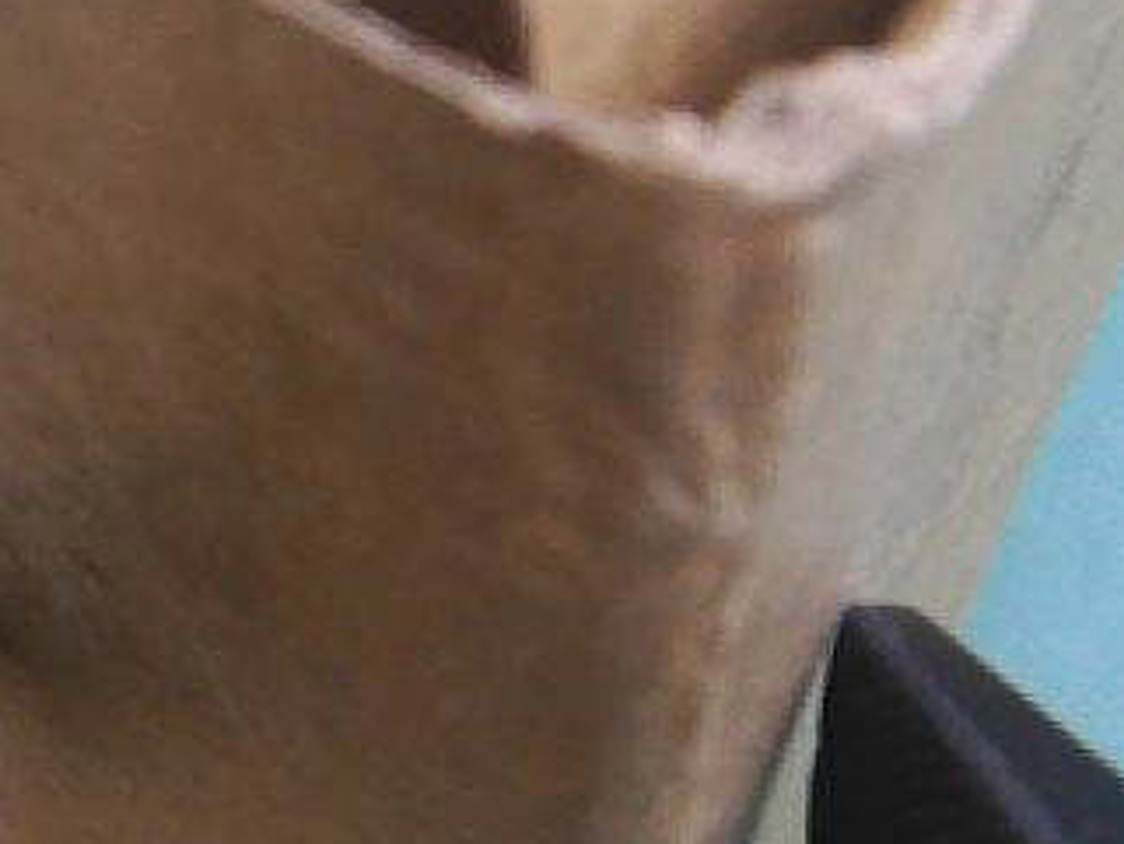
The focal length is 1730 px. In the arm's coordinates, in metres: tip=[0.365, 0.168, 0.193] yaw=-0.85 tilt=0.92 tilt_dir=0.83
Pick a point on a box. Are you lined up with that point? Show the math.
Box: pixel (414, 436)
Going straight down, the gripper lands at: (404, 720)
Gap right in the image ≈ 0.007 m
Gap up in the image ≈ -0.003 m
Image right, in the arm's axes = (cos(yaw), sin(yaw)) = (cos(-0.85), sin(-0.85)) = (0.660, -0.751)
Image up, in the arm's axes = (-sin(yaw), cos(yaw)) = (0.751, 0.660)
Move = gap right · image right + gap up · image up = 0.007 · (0.660, -0.751) + (-0.003) · (0.751, 0.660) = (0.002, -0.007) m
New position = tip + move = (0.365, 0.168) + (0.002, -0.007) = (0.367, 0.161) m
Distance to move = √(0.002² + (-0.007)²) = 0.007 m
Lined up (within 0.02 m)? 0.007 < 0.02, so yes
